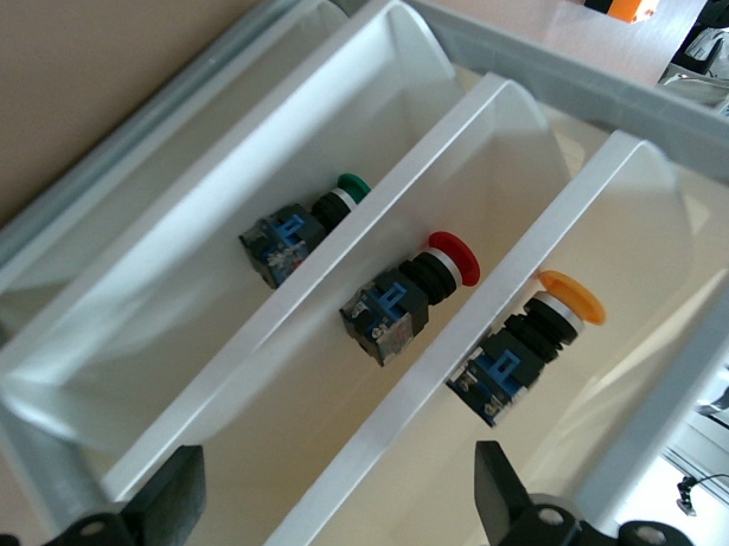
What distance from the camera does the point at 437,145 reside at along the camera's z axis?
21.9 cm

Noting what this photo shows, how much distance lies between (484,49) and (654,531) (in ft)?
0.71

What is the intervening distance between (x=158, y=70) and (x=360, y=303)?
0.568 feet

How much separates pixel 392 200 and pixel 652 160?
12.1 centimetres

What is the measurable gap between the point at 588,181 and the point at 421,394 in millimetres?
120

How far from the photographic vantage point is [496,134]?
249mm

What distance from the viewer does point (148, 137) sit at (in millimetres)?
256

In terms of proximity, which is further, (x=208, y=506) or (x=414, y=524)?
(x=414, y=524)

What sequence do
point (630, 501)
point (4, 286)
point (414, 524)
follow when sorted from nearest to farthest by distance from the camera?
point (630, 501) → point (4, 286) → point (414, 524)

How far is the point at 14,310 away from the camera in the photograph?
23.7 cm

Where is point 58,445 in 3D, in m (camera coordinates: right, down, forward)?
(-0.129, 0.073, 0.193)

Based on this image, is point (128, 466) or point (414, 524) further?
point (414, 524)

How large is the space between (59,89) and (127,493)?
193mm

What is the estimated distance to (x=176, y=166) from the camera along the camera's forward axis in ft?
0.85

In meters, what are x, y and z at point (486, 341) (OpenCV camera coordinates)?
(0.057, 0.032, 0.213)

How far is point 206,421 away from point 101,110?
0.17 metres

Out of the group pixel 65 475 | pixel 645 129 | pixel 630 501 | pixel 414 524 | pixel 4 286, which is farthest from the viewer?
pixel 414 524

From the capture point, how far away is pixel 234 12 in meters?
0.27

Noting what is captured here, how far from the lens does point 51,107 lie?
231mm

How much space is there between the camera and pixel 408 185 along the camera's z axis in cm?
21.5

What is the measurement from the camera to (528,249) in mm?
195

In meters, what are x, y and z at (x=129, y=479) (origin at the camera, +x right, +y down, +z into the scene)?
(-0.094, 0.082, 0.182)

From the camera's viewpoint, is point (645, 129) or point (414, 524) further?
point (414, 524)
